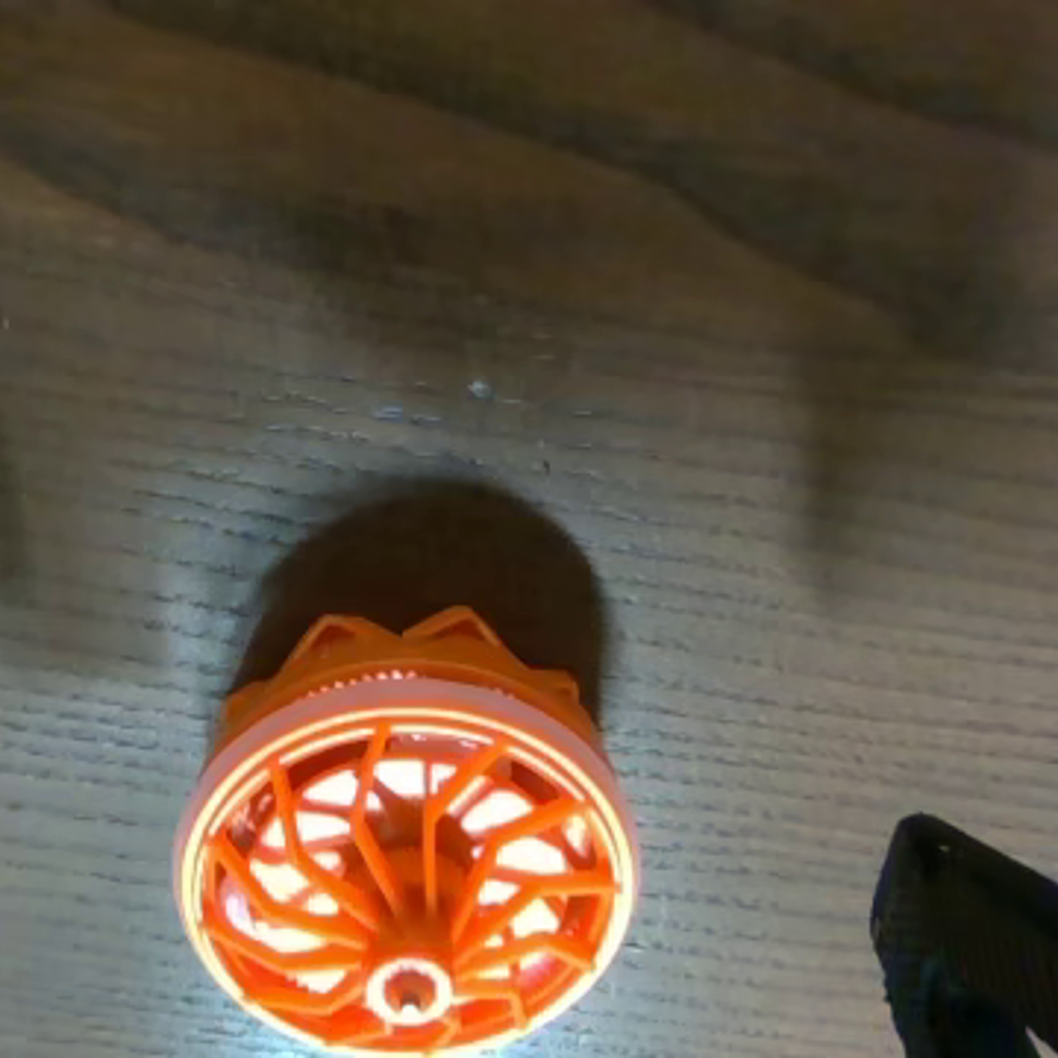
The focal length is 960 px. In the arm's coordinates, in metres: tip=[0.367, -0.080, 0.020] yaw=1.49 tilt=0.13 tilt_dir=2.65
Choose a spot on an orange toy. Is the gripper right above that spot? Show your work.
Orange toy: pixel (407, 850)
Spot straight below the gripper: (397, 824)
Error right in the picture: about 0.001 m
Error up in the picture: about -0.004 m
Picture right, in the arm's axes = (cos(yaw), sin(yaw)) = (cos(1.49), sin(1.49)) = (0.081, 0.997)
Picture up, in the arm's axes = (-sin(yaw), cos(yaw)) = (-0.997, 0.081)
Move = error right * picture right + error up * picture up = 0.001 * (0.081, 0.997) + (-0.004) * (-0.997, 0.081) = (0.004, 0.001) m
Target = tip + move = (0.367, -0.080) + (0.004, 0.001) = (0.371, -0.079) m
Distance to move = sqrt(0.004^2 + 0.001^2) = 0.004 m
Lined up (within 0.02 m)? 0.004 < 0.02, so yes
